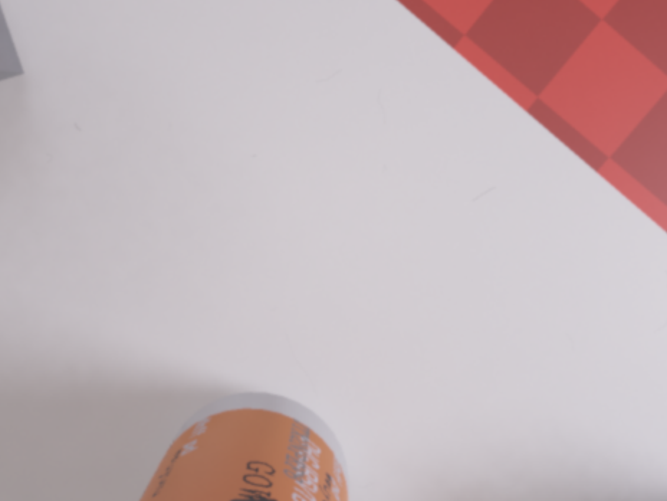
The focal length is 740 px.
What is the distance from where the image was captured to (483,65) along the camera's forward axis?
0.24 metres

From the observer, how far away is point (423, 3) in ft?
0.78

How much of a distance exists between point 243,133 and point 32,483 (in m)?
0.14

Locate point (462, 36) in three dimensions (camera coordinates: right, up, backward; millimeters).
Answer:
(42, 69, -240)

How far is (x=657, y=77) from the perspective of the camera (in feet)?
0.79

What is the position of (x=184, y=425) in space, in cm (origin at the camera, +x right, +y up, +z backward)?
(-5.1, -6.0, -25.7)

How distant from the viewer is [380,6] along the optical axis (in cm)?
23.6

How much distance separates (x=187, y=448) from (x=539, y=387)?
12.0cm

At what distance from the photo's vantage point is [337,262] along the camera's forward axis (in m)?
0.25

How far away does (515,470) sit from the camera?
263 millimetres

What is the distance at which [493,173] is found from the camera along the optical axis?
0.803 feet

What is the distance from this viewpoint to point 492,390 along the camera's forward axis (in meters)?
0.26

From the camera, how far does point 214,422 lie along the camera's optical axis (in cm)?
23.8

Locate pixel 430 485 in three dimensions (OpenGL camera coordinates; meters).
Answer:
(0.035, -0.083, -0.265)
